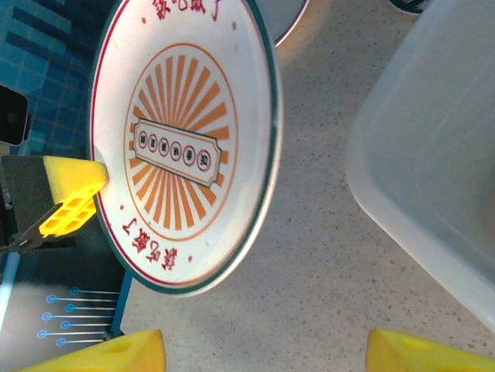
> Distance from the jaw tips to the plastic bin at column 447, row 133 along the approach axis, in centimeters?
13.2 centimeters in the pointing direction.
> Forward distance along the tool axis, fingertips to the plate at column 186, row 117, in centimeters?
12.7 centimeters ahead.
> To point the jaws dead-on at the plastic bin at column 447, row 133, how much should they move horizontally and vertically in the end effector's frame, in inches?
Shift 4.2 inches right and 1.1 inches up.
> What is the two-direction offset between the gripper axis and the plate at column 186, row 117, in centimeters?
Go 4.2 centimeters left and 3.7 centimeters up.
